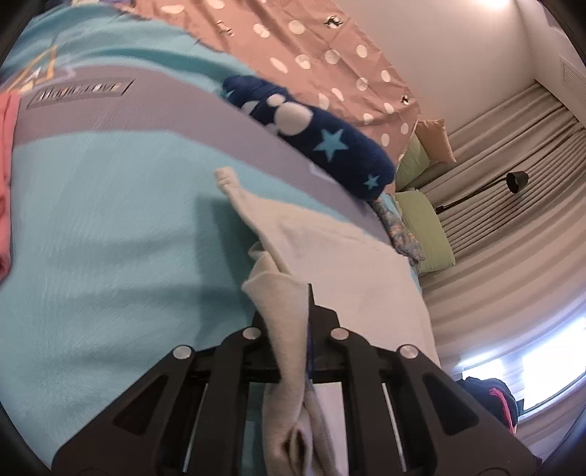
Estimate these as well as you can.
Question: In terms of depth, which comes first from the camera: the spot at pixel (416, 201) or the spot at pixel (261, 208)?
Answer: The spot at pixel (261, 208).

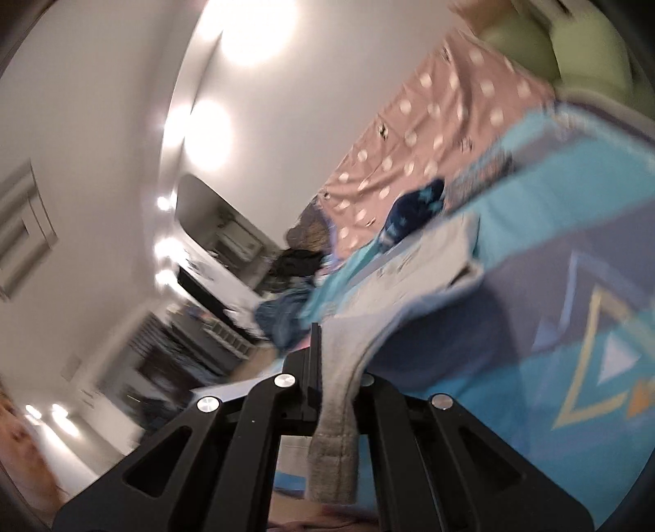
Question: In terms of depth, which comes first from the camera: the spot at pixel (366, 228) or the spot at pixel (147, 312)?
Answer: The spot at pixel (366, 228).

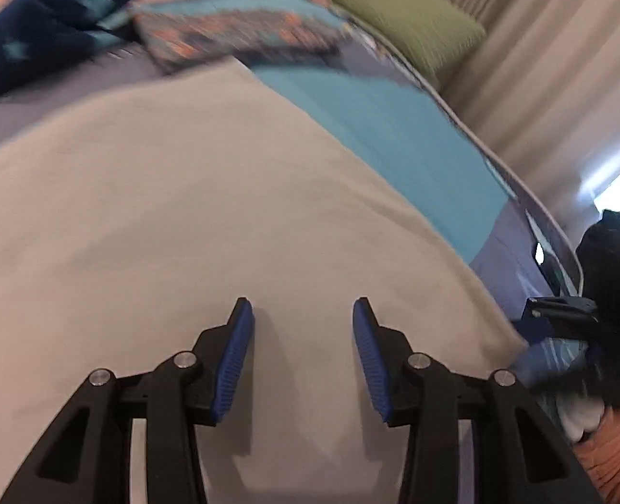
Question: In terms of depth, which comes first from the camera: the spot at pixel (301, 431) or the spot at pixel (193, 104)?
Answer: The spot at pixel (301, 431).

